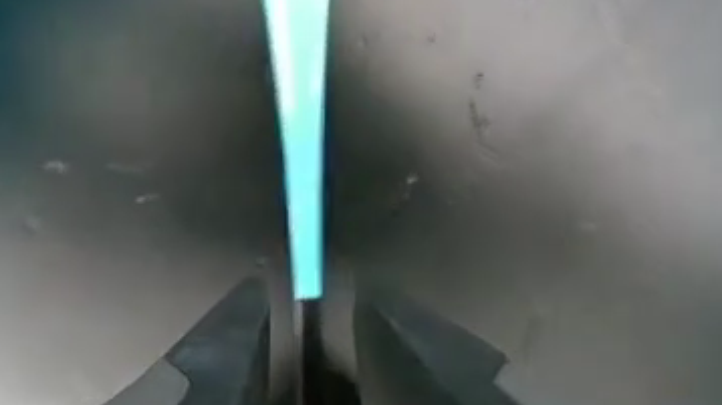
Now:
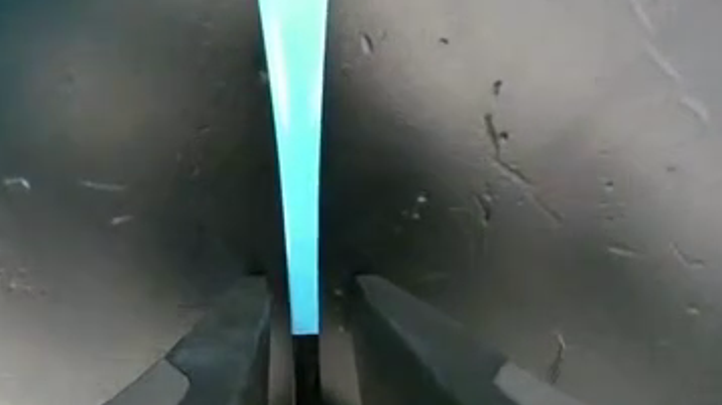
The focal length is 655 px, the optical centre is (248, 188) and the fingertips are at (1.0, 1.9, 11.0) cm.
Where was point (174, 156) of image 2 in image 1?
[191, 142]
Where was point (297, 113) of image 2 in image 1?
[300, 104]
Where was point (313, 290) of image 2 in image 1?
[315, 260]
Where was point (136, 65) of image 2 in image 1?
[158, 61]
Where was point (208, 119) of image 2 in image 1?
[222, 109]
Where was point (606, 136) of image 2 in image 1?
[577, 120]
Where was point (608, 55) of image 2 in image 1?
[577, 50]
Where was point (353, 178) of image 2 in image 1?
[351, 161]
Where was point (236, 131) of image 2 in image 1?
[246, 120]
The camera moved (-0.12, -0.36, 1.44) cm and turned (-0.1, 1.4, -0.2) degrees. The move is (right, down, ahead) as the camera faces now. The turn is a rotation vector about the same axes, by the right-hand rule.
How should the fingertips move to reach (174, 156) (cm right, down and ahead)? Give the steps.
Same point in image 1: (191, 142)
Lens distortion: small
With the camera's turn undone = (191, 142) rotated by (0.1, -1.4, 0.2) degrees = (175, 141)
Disparity in y = 141 - 156 = -15 px
Pixels from centre = 141 - 188 = -47 px
Depth = (focal length * move down - pixels from centre * move ahead) / disparity = (655 * (-0.36) - (-47) * 1.44) / (-15) = (-235.8 - (-67.68)) / (-15) = -168.12 / (-15) = 11.2 cm
Right of the camera = (x - centre x) * depth / focal length = (174 - 248) * 11.2 / 655 = -1.3 cm
Down from the camera = (y - centre y) * depth / focal length = (156 - 188) * 11.2 / 655 = -0.5 cm
Offset = (right, down, depth) - fingertips = (-1.3, -0.5, 11.2) - (1.0, 1.9, 11.0) = (-2.3, -2.4, 0.2) cm
If I closed now, would that point be between the fingertips? no
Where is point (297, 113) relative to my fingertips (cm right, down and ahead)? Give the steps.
Same point in image 1: (300, 104)
Lens distortion: small
With the camera's turn undone = (300, 104) rotated by (0.1, -1.4, 0.2) degrees = (284, 103)
Disparity in x = 284 - 297 = -13 px
Pixels from centre = 284 - 248 = 36 px
Depth = (focal length * move right - pixels from centre * move ahead) / disparity = (655 * (-0.12) - 36 * 1.44) / (-13) = (-78.6 - 51.84) / (-13) = -130.44 / (-13) = 10.0 cm
Right of the camera = (x - centre x) * depth / focal length = (297 - 248) * 10.0 / 655 = 0.7 cm
Down from the camera = (y - centre y) * depth / focal length = (113 - 188) * 10.0 / 655 = -1.1 cm
Offset = (right, down, depth) - fingertips = (0.7, -1.1, 10.0) - (1.0, 1.9, 11.0) = (-0.3, -3.0, -1.0) cm
If I closed now, would that point be between the fingertips? no
